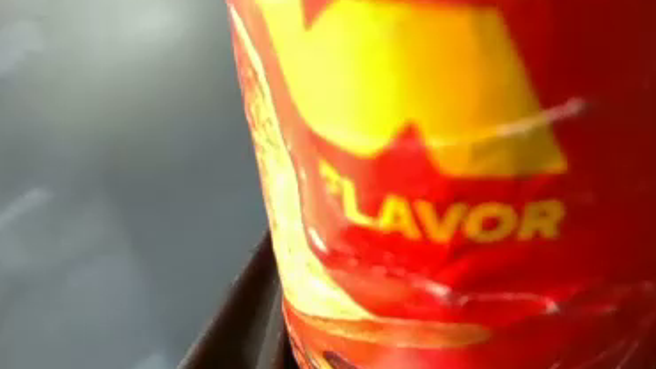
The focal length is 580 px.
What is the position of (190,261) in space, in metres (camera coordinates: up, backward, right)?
(-0.025, -0.193, -0.044)

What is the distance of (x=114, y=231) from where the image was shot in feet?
0.671

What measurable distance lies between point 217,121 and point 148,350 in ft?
0.292

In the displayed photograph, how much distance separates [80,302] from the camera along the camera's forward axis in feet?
0.626

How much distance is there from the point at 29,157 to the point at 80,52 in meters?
0.055

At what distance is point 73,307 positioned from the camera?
0.623ft

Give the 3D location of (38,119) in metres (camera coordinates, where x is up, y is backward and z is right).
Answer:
(0.024, -0.240, -0.109)

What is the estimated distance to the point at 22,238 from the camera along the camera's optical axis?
0.682ft

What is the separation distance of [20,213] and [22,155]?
0.027 metres

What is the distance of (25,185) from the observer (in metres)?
0.222

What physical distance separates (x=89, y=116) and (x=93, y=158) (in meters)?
0.022

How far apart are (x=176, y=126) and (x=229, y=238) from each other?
0.184ft

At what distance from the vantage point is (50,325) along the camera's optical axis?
188mm

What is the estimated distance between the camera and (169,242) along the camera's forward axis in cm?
19.9

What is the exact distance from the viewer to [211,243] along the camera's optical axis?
196mm

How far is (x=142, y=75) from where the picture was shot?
0.248 metres

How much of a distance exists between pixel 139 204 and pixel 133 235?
12mm

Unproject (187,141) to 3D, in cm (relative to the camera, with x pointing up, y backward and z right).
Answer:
(1.5, -22.4, -5.1)
